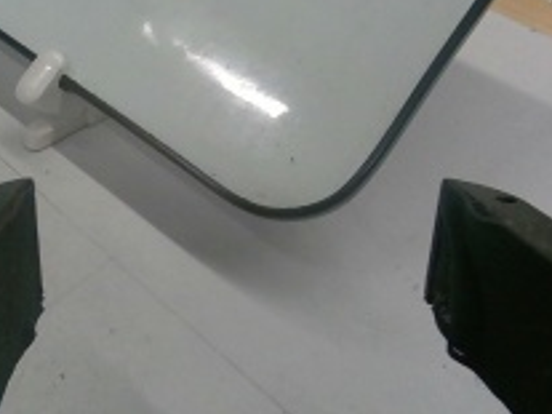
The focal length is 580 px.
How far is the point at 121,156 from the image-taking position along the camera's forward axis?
0.227 metres

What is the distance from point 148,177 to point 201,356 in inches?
3.01

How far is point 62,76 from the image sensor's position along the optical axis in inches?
8.02

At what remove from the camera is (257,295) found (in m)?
0.200

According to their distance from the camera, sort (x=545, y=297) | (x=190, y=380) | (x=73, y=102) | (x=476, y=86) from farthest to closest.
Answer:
(x=476, y=86) → (x=73, y=102) → (x=190, y=380) → (x=545, y=297)

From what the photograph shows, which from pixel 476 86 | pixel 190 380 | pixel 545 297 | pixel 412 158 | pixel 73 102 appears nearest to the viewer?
pixel 545 297

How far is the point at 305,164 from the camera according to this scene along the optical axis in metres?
0.183

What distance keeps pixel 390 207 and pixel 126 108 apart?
0.113 metres

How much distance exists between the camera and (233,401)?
0.174 meters

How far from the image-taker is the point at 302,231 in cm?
22.4

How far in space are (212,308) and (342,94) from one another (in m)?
0.080

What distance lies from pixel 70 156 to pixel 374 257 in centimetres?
12.3

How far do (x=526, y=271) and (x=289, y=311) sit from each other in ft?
0.400

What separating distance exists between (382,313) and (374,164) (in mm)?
57

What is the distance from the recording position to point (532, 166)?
28.1cm

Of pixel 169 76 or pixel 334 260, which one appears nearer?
pixel 169 76

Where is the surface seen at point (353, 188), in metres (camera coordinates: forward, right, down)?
(0.180, 0.022, -0.006)

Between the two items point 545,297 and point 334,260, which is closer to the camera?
point 545,297

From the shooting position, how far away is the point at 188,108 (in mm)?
193

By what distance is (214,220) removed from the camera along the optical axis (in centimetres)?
21.7

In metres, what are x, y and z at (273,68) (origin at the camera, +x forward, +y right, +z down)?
(0.189, -0.001, -0.045)

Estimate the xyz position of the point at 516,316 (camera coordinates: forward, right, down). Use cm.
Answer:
(8.6, 3.2, 1.5)
